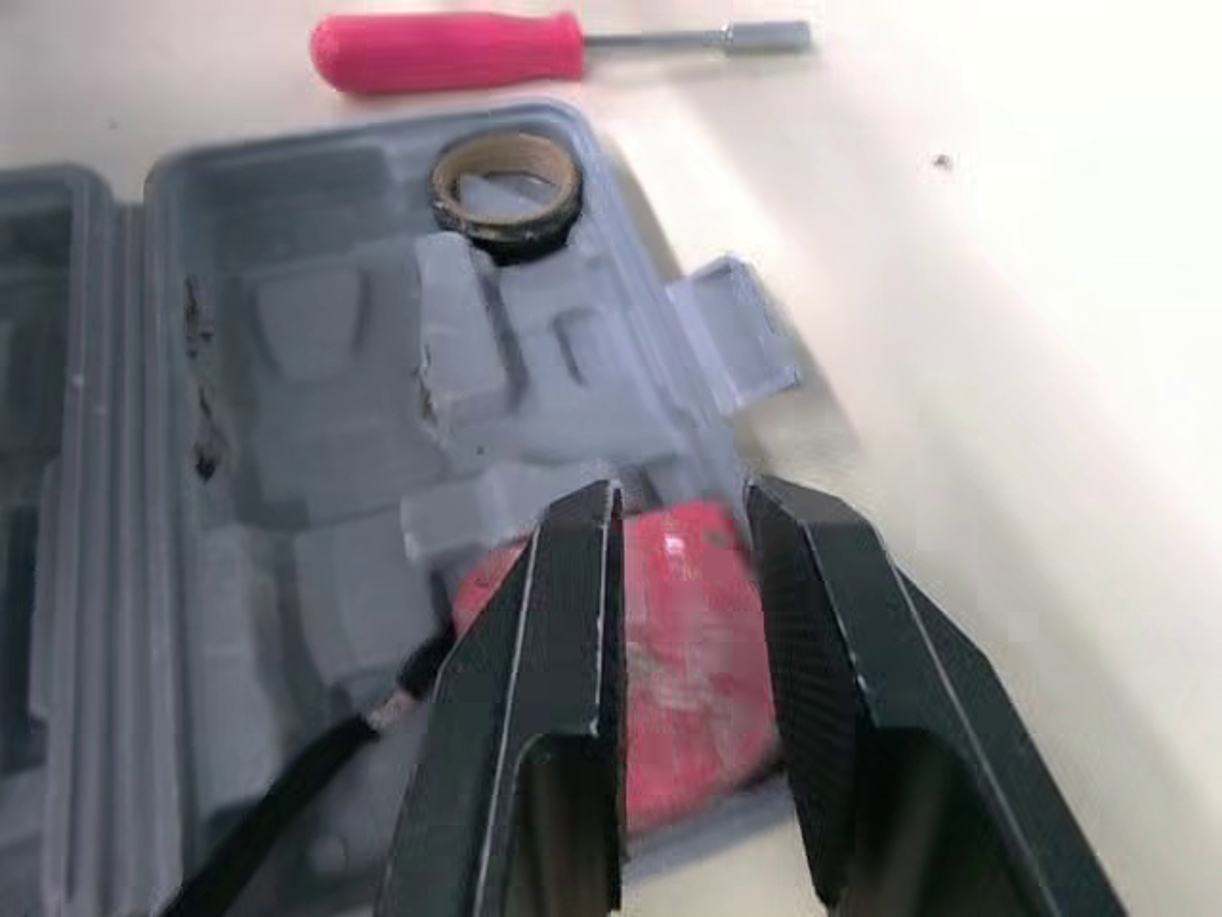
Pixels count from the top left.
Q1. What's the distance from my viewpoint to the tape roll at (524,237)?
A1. Roughly 7.8 inches.

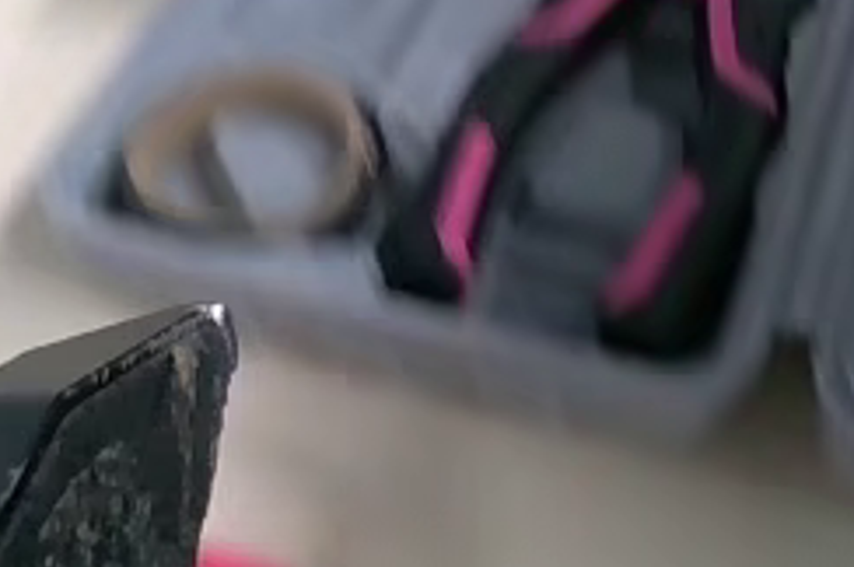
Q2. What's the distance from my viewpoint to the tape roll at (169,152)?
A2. Roughly 9.0 inches.

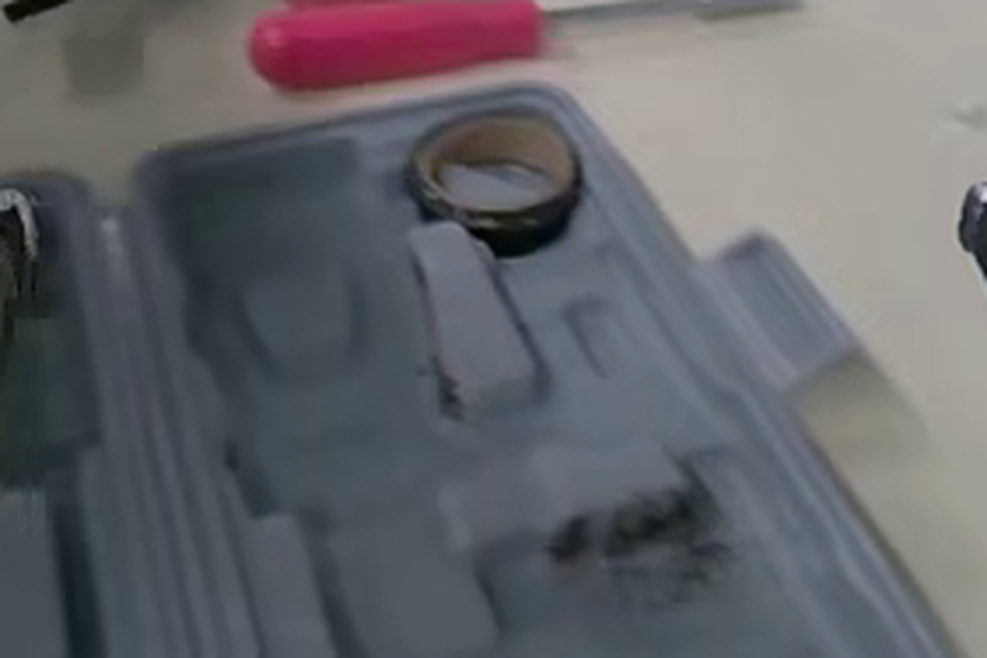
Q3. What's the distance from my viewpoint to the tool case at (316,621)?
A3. Roughly 9.7 inches.

